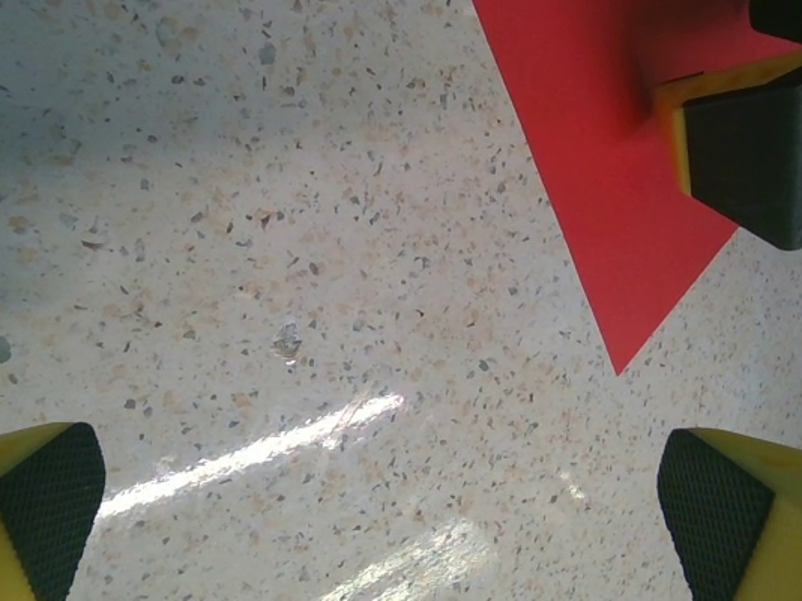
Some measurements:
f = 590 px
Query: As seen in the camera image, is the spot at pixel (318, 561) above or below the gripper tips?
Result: The spot at pixel (318, 561) appears below the gripper tips in the camera image.
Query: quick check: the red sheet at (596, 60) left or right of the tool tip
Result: Right for the red sheet at (596, 60).
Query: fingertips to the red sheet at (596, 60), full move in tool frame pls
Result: It's 7.5 centimetres to the right, 3.6 centimetres up and 14.3 centimetres forward.
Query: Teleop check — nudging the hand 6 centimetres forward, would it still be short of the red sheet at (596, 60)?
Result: Yes.
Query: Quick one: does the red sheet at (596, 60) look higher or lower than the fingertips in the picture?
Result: The red sheet at (596, 60) is higher in the picture.
